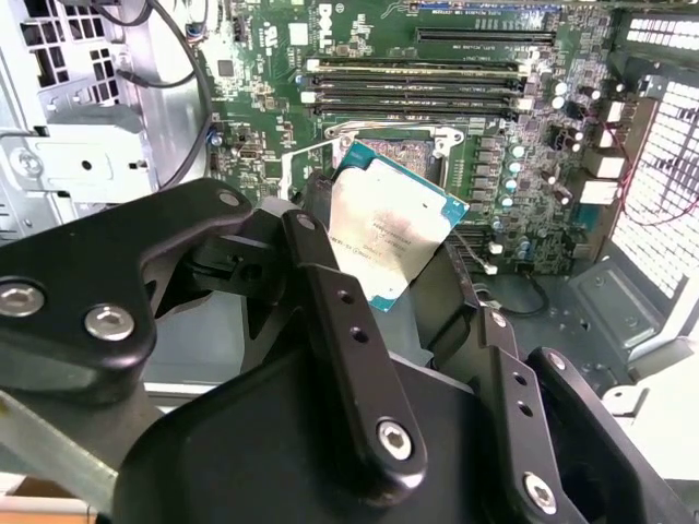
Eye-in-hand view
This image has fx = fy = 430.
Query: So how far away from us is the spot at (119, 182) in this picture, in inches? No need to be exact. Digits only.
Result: 10
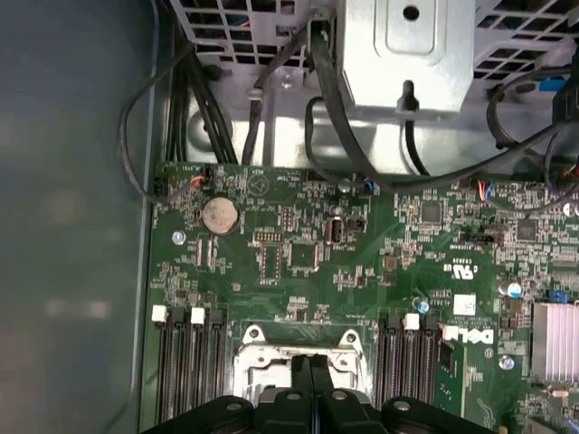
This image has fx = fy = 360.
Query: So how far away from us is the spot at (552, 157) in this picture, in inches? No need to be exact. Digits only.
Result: 8
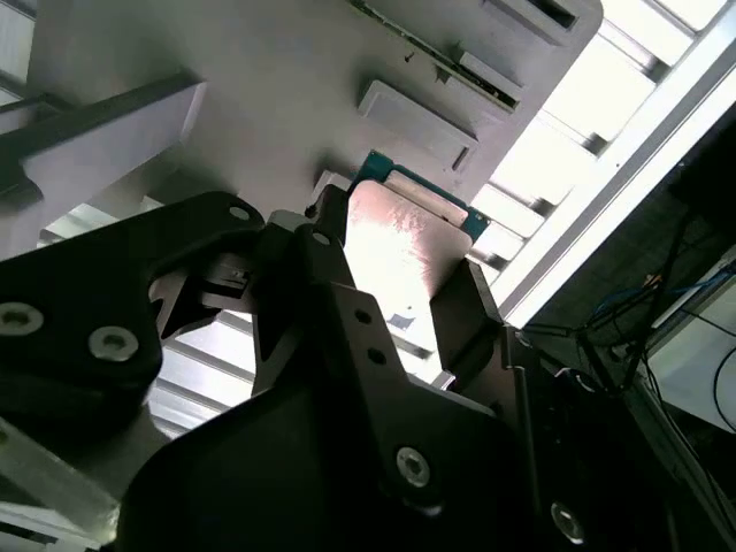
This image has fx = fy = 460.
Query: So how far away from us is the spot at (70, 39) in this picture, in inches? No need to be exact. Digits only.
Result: 8
